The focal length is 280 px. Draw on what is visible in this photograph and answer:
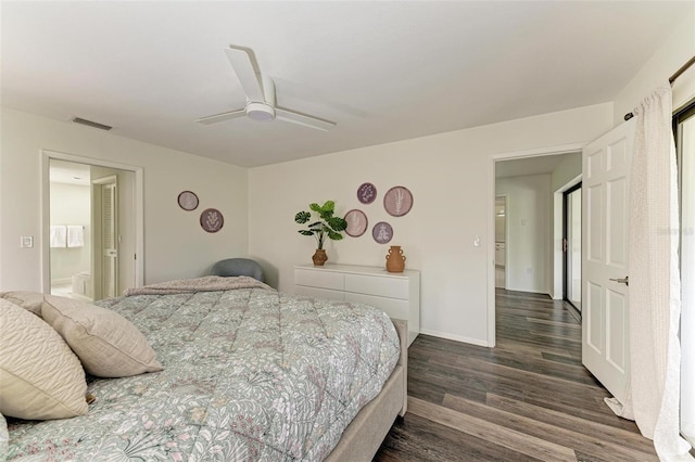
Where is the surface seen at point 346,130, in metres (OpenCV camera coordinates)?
(-0.01, -1.16, 3.18)

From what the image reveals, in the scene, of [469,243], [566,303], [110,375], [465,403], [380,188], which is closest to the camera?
[110,375]

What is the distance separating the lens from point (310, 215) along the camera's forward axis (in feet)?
13.2

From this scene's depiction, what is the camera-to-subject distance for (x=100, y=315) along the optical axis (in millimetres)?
1093

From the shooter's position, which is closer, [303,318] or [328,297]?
[303,318]

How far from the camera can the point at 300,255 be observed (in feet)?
14.7

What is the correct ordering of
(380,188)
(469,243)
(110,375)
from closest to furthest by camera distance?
(110,375)
(469,243)
(380,188)

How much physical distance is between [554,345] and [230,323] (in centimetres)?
332

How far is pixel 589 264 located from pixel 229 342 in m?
2.98

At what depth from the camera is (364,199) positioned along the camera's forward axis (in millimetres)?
3867

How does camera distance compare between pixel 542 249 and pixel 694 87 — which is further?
pixel 542 249

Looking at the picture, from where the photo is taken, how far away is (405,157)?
357cm

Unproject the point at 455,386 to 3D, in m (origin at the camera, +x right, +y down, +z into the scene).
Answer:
(0.89, 1.28, 2.28)

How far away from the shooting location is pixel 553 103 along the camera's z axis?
99.1 inches

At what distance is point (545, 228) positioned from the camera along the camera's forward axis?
5.37 metres

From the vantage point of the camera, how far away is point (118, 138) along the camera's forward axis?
3324 millimetres

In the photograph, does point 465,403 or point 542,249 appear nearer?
point 465,403

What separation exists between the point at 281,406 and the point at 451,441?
1.28m

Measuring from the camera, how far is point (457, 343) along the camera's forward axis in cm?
315

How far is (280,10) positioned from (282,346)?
5.63 feet

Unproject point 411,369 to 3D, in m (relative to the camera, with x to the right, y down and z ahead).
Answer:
(0.59, 1.29, 2.57)

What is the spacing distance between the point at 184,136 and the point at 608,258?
14.4 feet

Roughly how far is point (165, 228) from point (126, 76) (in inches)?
88.4
